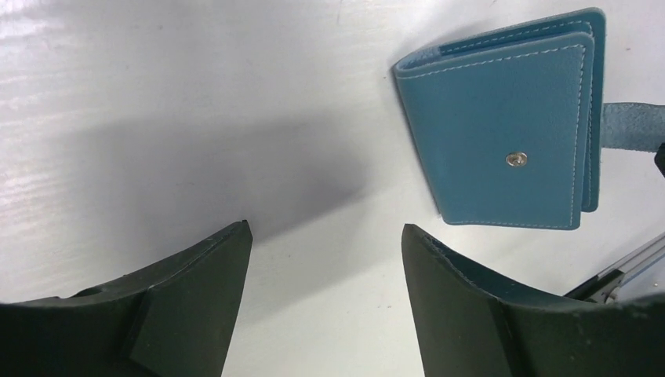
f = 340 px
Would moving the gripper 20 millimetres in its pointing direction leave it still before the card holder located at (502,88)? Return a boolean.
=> True
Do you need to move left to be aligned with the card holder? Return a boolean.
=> False
